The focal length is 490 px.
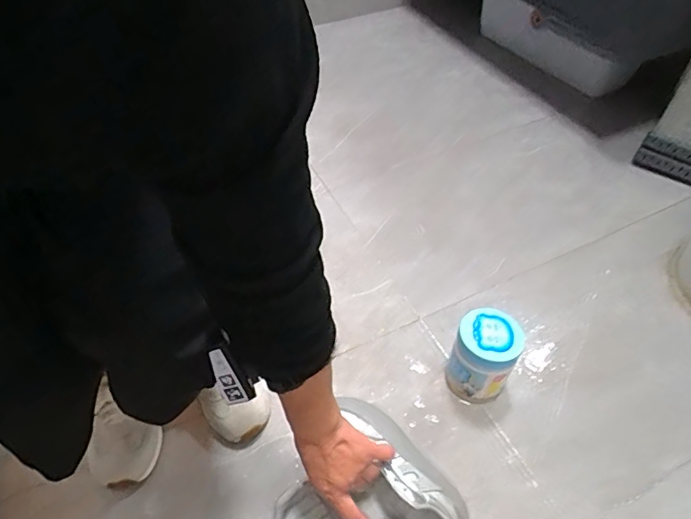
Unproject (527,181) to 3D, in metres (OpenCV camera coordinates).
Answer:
(0.438, -0.187, 1.175)

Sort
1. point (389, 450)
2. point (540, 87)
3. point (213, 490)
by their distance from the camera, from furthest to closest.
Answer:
point (540, 87) > point (213, 490) > point (389, 450)

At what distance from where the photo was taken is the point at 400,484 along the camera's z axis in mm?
562

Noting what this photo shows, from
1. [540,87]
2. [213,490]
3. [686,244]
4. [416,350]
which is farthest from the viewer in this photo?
[540,87]

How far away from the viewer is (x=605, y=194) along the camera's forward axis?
44.44 inches

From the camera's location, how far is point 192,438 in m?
0.757

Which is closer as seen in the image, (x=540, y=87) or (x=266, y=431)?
(x=266, y=431)

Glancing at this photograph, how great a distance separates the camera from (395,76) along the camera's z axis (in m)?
1.376

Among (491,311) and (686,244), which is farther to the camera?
(686,244)

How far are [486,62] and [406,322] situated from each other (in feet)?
2.552

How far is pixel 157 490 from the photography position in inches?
28.37

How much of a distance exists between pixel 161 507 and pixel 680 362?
0.868m

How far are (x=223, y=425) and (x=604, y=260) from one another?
2.629ft

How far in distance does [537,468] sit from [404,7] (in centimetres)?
132.6

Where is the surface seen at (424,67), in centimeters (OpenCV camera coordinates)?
(22.3, -54.4, 138.0)

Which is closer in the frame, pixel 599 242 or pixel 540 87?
pixel 599 242

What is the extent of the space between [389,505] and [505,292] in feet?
1.602

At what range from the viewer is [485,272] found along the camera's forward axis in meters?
1.010

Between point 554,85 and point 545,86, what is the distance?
0.036m

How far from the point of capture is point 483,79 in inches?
48.68

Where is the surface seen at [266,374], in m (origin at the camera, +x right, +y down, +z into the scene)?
(-0.070, 0.101, 0.431)

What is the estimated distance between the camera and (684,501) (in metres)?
0.700

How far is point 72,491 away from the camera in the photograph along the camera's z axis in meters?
0.713
